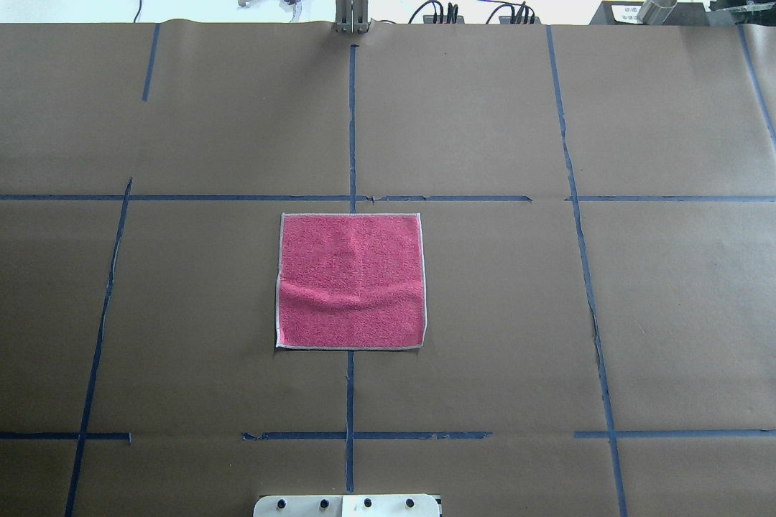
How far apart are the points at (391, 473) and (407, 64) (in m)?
0.754
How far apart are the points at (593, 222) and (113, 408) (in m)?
0.847
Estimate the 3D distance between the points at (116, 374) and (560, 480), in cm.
69.1
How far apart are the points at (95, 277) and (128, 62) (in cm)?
45.0
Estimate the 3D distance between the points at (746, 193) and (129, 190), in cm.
110.5
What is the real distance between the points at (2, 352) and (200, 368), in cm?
31.2
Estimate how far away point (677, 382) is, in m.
0.790
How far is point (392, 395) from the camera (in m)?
0.781
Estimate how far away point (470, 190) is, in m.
0.904
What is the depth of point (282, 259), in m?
0.852
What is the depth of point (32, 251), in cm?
85.6
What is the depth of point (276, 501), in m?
0.708
